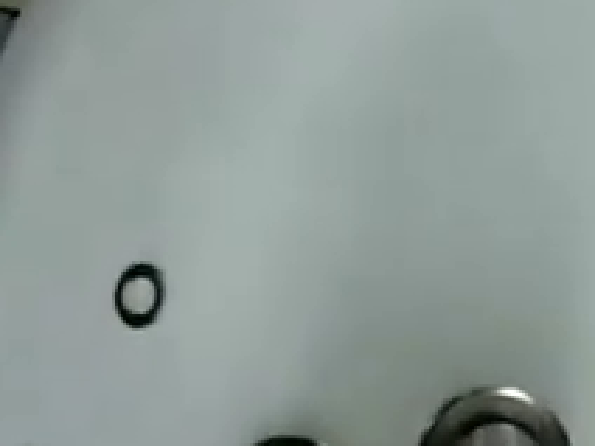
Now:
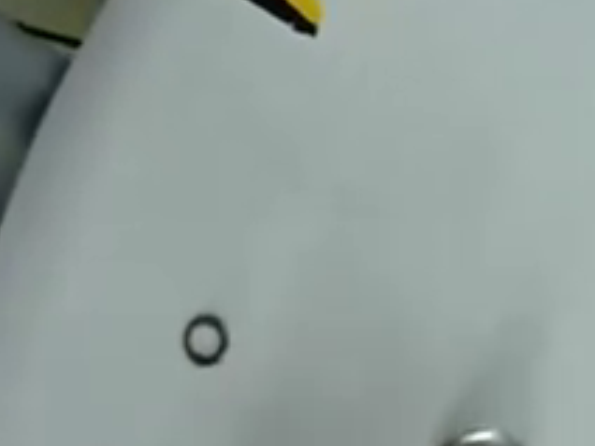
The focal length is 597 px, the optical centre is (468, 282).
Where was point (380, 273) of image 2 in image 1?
[351, 197]
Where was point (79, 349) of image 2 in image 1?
[20, 327]
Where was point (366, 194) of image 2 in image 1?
[331, 104]
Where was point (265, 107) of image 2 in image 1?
[213, 26]
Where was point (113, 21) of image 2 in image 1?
out of view
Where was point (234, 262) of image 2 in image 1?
[178, 204]
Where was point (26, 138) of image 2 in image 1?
out of view
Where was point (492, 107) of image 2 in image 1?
out of view
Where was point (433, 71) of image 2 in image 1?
out of view
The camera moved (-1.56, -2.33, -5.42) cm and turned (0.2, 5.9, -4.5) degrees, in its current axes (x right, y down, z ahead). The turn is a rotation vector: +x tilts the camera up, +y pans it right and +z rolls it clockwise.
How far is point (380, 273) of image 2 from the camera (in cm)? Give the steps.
In image 1: (351, 197)
Lens distortion: small
Corrected for the turn = (351, 197) rotated by (-0.2, -5.9, 4.5) degrees = (293, 185)
Disparity in y = 185 − 273 = -88 px
Pixels from centre = 185 − 282 = -97 px
Depth = (focal length × move down − pixels from centre × move ahead) ÷ disparity = (597 × (-2.33) − (-97) × (-5.42)) ÷ (-88) = (-1391.01 − 525.74) ÷ (-88) = -1916.75 ÷ (-88) = 21.8 cm
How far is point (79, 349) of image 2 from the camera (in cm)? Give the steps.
In image 1: (20, 327)
Lens distortion: too large to triangulate
Estimated depth ≈ 19.8 cm
